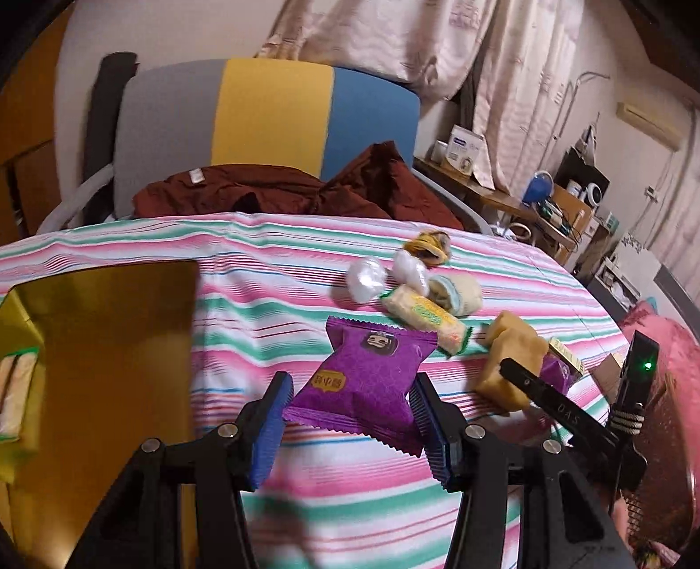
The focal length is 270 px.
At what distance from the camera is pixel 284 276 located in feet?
0.965

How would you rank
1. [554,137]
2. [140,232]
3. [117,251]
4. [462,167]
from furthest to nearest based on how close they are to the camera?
[554,137] → [462,167] → [140,232] → [117,251]

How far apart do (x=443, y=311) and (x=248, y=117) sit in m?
0.843

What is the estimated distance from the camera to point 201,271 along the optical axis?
0.663 ft

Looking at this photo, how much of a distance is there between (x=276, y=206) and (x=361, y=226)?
1.394ft

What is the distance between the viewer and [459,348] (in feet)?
0.861

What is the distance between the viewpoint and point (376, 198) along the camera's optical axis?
85.2 centimetres

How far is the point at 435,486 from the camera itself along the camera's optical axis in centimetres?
15.1

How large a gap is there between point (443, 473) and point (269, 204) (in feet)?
2.707

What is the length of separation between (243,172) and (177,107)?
13.90 inches

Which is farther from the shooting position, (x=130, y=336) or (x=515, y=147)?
(x=515, y=147)

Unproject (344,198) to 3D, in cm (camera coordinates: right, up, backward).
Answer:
(-1.2, 20.0, -61.4)

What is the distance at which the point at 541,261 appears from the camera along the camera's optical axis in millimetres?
631

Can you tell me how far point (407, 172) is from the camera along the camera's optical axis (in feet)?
2.599

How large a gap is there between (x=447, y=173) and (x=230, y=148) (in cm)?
92.2

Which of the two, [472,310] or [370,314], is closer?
[370,314]

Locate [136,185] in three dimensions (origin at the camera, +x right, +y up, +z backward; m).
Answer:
(-0.718, 0.356, -0.669)

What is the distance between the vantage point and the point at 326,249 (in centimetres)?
37.3

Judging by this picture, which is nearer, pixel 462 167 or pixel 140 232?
pixel 140 232

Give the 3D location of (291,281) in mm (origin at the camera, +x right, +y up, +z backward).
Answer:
(-63, 4, -291)

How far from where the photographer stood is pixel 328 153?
883 mm

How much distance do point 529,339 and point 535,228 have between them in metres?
1.887

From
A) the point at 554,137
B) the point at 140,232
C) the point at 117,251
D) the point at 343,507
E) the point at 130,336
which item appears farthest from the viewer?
the point at 554,137
